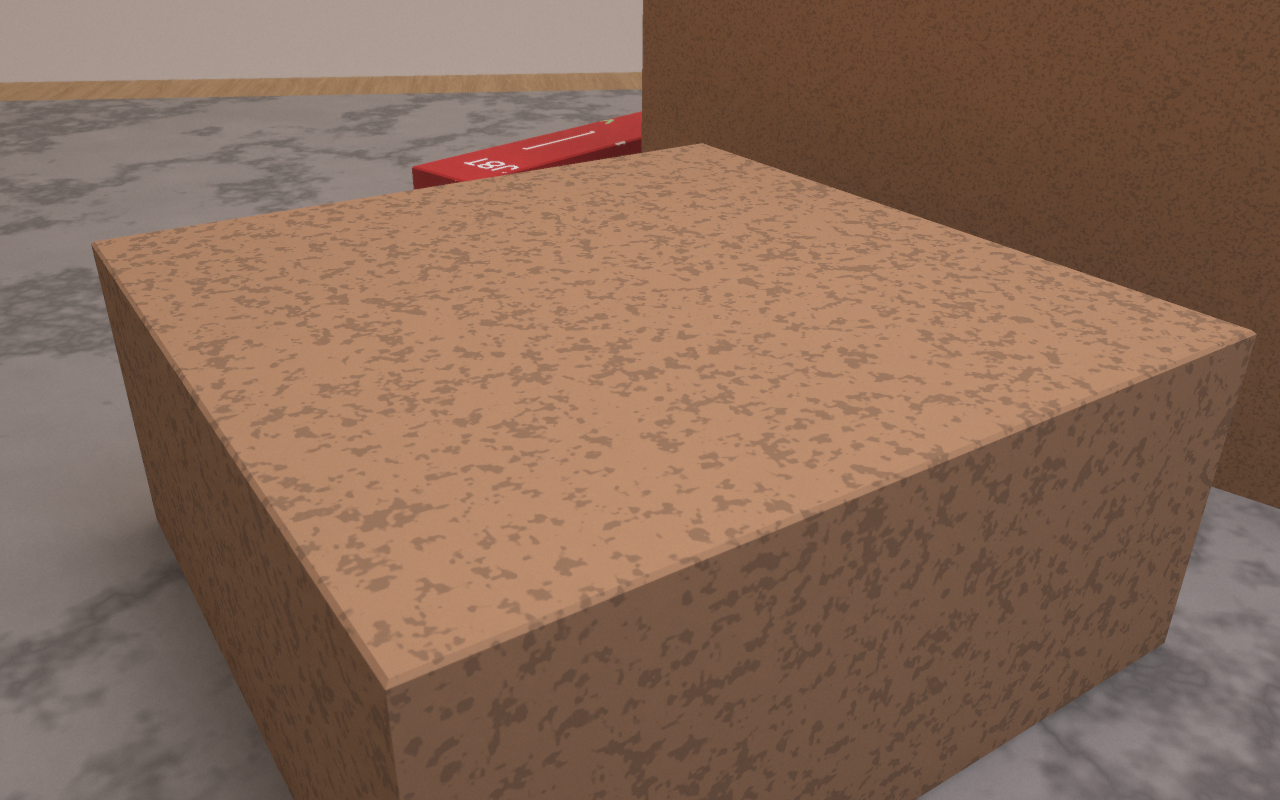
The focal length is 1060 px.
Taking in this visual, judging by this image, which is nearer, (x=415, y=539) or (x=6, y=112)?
(x=415, y=539)

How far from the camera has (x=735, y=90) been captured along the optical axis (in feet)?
1.276

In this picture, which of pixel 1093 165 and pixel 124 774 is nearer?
pixel 124 774

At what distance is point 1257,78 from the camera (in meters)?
0.280

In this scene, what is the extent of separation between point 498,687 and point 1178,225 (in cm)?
25.7

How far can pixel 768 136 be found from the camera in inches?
15.21

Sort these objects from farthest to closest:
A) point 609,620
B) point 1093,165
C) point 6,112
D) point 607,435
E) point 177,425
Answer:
1. point 6,112
2. point 1093,165
3. point 177,425
4. point 607,435
5. point 609,620

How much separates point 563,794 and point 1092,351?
13.4cm

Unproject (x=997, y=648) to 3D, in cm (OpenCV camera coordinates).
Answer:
(7.0, 4.9, 20.9)

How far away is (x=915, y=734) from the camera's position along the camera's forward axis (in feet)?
0.668

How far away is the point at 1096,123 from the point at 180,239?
255 millimetres

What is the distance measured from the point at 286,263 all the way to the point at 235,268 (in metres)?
0.011

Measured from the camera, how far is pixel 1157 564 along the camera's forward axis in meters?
0.237

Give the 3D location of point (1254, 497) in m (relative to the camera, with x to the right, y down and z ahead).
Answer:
(0.183, 0.029, 0.317)

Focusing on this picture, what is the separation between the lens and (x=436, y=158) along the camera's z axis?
0.663m

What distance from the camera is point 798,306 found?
0.230 m

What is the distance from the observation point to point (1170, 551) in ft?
0.783
